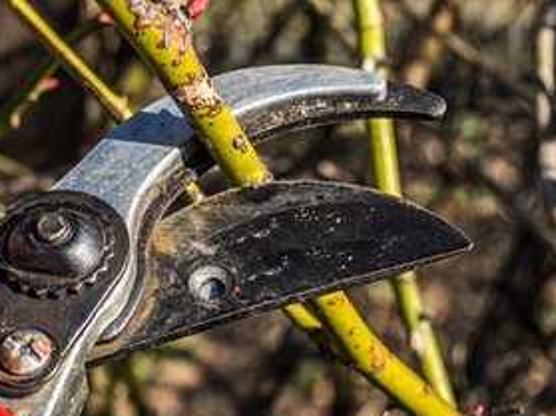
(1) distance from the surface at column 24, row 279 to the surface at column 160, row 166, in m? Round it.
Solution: 0.03 m
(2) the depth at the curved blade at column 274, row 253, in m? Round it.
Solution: 0.30 m
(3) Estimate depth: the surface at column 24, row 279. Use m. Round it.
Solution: 0.30 m
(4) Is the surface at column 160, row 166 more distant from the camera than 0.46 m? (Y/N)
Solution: N
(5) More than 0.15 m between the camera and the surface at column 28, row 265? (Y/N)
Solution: Y
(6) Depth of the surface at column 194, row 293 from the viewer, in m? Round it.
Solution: 0.30 m
